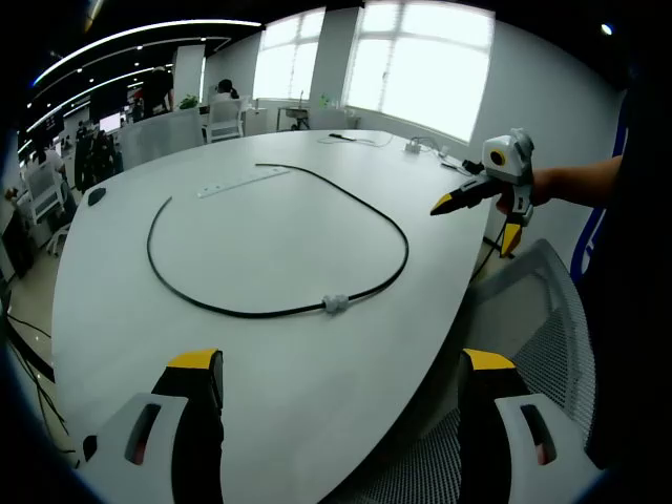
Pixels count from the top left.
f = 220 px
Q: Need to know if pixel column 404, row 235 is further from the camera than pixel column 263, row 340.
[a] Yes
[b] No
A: a
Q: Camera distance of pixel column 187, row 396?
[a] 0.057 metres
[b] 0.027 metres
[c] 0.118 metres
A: a
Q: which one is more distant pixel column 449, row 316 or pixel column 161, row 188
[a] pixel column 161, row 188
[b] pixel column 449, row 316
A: a
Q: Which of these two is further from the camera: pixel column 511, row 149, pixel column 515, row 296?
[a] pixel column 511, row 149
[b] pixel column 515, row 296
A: b
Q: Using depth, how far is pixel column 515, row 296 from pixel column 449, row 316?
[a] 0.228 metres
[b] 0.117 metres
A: b
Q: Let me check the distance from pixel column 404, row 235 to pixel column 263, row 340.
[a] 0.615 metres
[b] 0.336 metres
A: b
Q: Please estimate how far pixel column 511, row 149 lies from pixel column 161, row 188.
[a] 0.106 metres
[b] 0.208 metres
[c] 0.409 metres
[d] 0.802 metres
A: d
